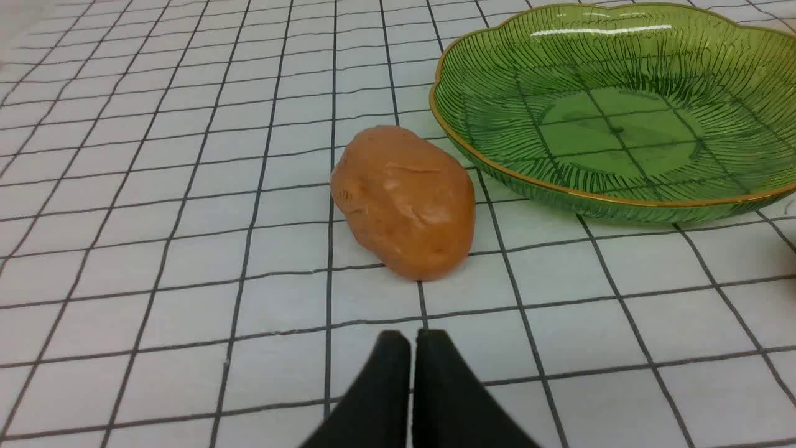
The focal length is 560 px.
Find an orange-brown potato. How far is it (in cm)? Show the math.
Pixel: (405, 203)
Opposite edges: (345, 149), (468, 252)
Size in pixels = √((468 − 345)² + (252 − 149)²) = 160 px
Real size ≈ 8.3 cm
Depth = focal length × real size / size in pixels = 560 × 8.3 / 160 = 29.1 cm
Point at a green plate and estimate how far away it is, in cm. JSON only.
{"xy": [615, 112], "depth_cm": 39.7}
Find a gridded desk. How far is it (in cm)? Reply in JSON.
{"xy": [155, 187], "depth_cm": 37.1}
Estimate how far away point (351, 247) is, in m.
0.317
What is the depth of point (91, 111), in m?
0.452
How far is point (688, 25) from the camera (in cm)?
41.7
